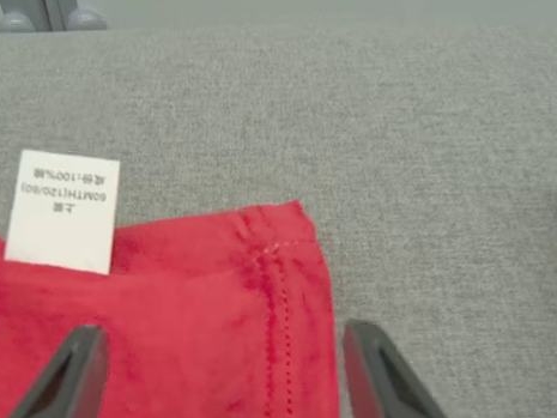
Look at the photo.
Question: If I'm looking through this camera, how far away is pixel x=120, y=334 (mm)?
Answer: Approximately 140 mm.

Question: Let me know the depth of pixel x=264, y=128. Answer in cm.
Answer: Approximately 22.3 cm.

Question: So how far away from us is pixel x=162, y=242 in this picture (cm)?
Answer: Approximately 16.3 cm.

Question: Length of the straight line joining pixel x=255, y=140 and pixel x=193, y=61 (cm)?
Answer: Approximately 7.1 cm.

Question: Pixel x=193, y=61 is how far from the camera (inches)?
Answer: Approximately 10.5 in.

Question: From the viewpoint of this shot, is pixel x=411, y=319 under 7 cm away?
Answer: No.

